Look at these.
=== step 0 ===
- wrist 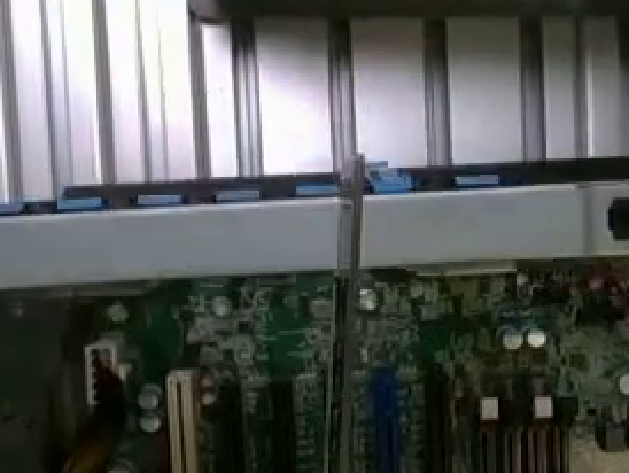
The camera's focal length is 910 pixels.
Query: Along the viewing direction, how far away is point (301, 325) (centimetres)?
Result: 36.4 cm.
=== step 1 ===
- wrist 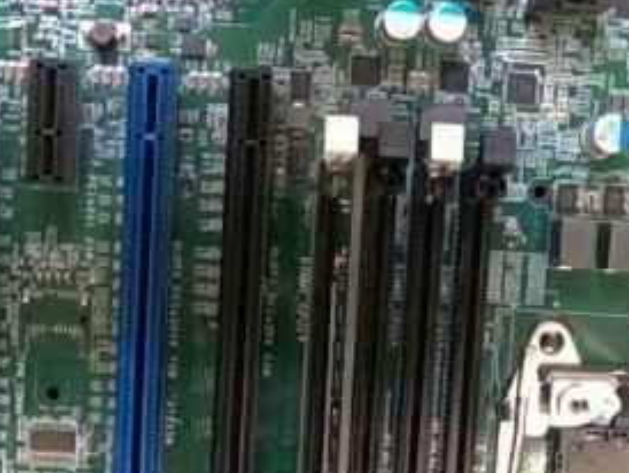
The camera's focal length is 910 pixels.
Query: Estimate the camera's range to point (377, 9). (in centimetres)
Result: 19.7 cm.
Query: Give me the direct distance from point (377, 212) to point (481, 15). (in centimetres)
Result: 4.8 cm.
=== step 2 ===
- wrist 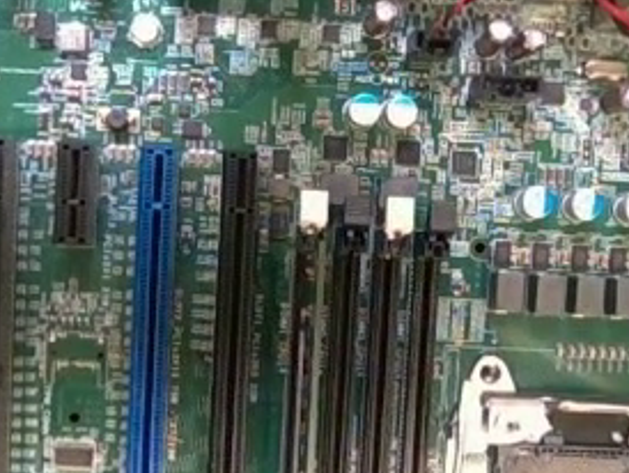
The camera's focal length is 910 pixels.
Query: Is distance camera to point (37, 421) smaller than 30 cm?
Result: Yes.
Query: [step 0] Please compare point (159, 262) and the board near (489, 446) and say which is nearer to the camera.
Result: Point (159, 262).
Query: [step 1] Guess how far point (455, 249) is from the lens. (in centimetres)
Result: 19.6 cm.
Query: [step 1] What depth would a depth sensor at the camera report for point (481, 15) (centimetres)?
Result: 19.9 cm.
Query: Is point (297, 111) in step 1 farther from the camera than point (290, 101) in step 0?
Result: No.
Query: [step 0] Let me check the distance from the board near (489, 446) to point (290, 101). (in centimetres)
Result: 16.3 cm.
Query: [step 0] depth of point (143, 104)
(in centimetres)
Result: 38.1 cm.
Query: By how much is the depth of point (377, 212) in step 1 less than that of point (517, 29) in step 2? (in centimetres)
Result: 4.6 cm.
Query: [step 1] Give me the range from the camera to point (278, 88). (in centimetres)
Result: 19.5 cm.
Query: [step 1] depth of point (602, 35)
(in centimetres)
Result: 20.1 cm.
